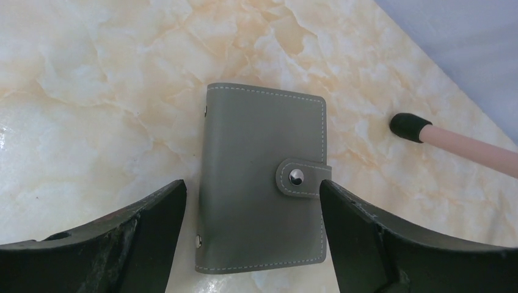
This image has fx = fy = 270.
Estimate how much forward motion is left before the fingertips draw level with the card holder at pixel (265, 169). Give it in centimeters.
0.9

